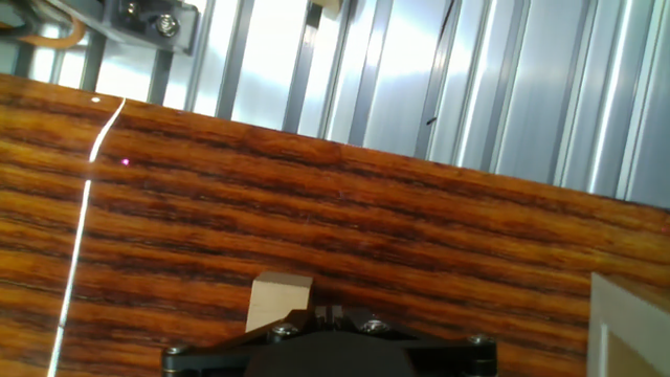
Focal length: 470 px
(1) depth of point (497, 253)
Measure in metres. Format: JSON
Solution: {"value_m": 0.28}
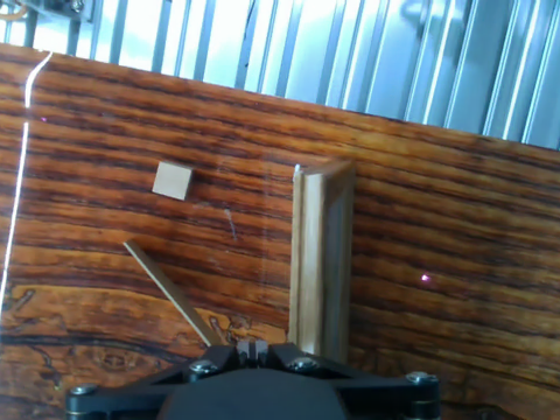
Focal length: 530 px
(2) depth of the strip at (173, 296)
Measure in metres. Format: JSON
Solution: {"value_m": 0.50}
